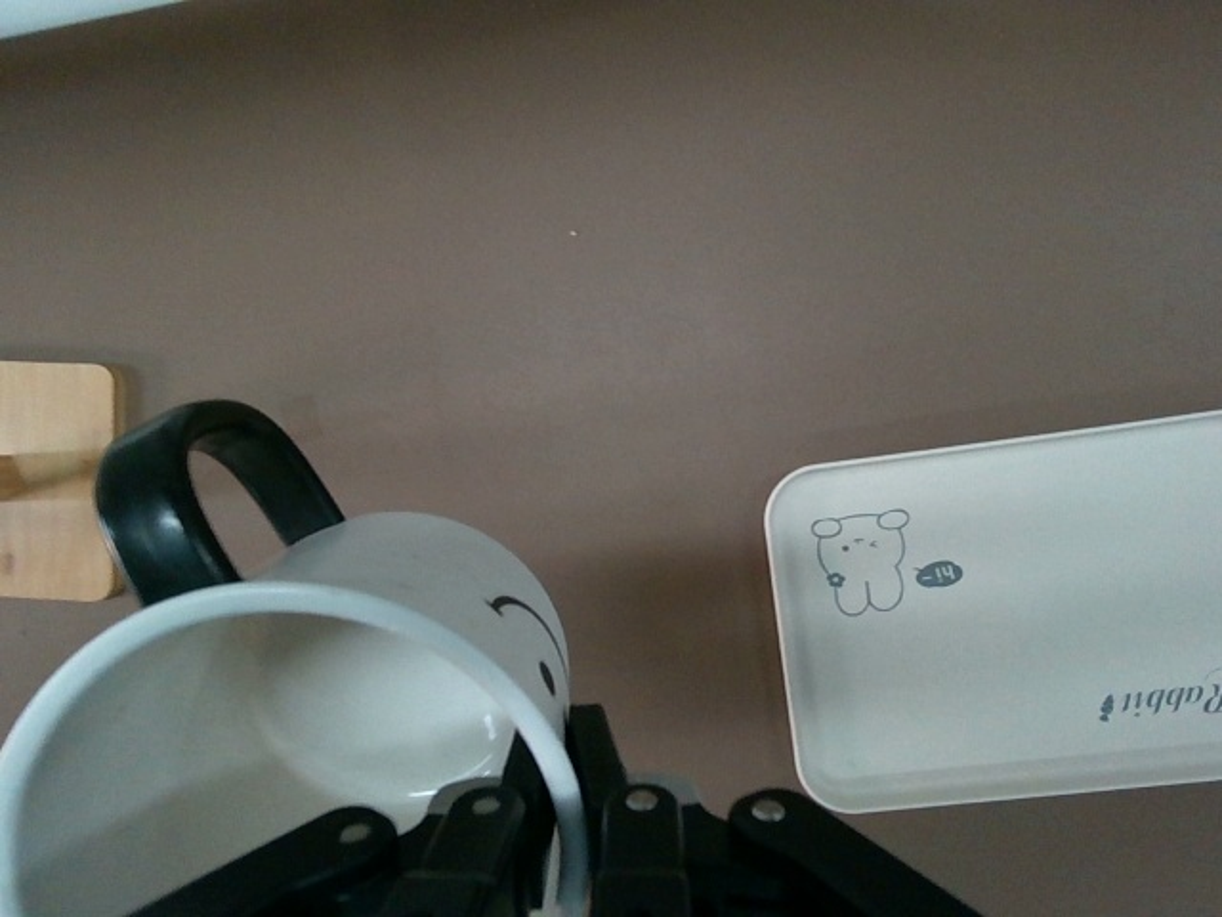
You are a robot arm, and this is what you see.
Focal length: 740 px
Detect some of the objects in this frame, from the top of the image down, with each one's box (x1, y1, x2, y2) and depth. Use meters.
1. light wooden object: [0, 361, 122, 600], 0.492 m
2. white rectangular tray: [766, 411, 1222, 812], 0.449 m

